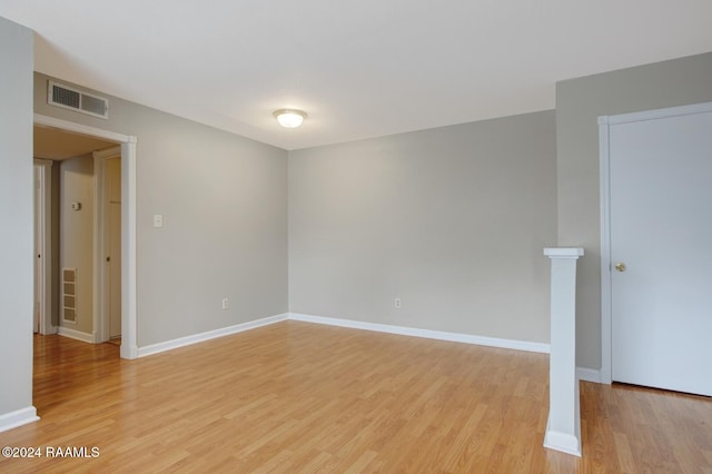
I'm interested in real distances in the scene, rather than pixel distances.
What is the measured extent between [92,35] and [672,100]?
4.22 m

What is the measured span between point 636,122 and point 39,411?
4.90m

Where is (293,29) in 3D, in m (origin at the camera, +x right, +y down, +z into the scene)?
(-0.41, -1.34, 2.42)

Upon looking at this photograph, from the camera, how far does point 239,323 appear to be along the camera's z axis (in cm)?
486

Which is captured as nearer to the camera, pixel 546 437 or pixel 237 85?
pixel 546 437

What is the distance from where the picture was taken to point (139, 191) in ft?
12.4

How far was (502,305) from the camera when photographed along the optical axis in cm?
409

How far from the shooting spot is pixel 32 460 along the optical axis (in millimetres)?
1982

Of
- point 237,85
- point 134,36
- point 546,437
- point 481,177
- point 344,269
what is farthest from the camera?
point 344,269

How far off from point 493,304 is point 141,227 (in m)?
3.81

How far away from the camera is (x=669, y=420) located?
245 centimetres

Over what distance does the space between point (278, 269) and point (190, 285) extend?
1471 millimetres

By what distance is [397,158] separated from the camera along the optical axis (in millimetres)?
4805

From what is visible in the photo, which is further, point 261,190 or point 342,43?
point 261,190

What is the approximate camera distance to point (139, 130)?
149 inches

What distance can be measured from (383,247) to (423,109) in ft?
5.96

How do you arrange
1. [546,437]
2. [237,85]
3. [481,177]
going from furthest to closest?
[481,177] > [237,85] > [546,437]

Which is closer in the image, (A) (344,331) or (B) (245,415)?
(B) (245,415)

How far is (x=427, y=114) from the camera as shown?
159 inches

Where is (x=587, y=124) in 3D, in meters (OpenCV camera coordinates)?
(1.96, -0.95, 3.15)

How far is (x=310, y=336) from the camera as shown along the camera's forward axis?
15.1 ft

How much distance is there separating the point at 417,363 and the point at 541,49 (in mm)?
2817

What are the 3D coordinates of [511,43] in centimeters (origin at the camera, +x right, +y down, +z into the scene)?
(108, -135, 261)
